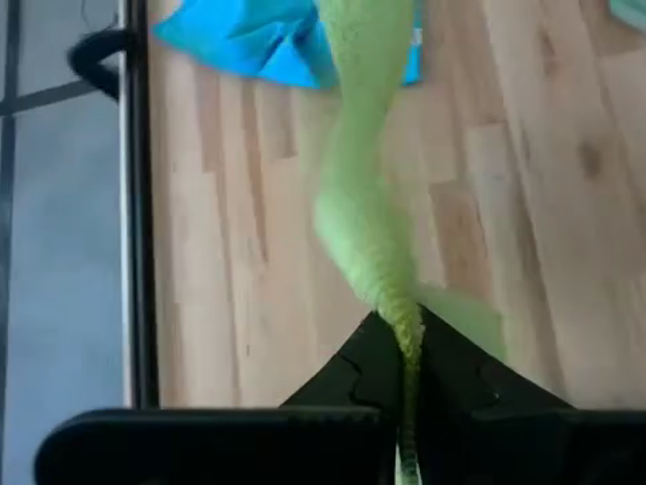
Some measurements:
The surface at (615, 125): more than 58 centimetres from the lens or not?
no
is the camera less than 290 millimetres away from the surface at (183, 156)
no
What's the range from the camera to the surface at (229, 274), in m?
0.484
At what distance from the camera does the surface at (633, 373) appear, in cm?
34.3
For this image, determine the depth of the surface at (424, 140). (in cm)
43.8
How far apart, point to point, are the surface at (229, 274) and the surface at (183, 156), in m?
0.156
